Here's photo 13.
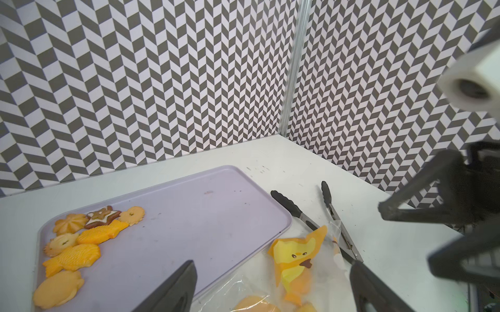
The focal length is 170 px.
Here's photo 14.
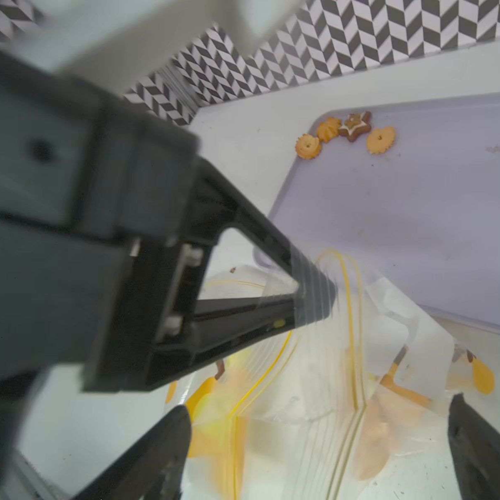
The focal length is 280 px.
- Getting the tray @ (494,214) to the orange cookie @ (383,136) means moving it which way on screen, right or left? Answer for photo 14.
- left
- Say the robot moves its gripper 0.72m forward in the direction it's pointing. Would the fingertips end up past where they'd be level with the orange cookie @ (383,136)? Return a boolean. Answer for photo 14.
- true
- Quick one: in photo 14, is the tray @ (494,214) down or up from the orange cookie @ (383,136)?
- down
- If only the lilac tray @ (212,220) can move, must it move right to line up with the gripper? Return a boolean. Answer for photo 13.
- true
